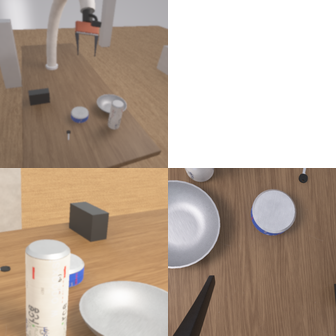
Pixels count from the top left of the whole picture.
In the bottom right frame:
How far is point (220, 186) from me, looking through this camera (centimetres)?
40.8
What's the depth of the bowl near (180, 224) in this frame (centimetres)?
39.0
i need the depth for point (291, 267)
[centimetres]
40.9
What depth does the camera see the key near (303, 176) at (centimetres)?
42.5
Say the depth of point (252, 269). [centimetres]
40.1
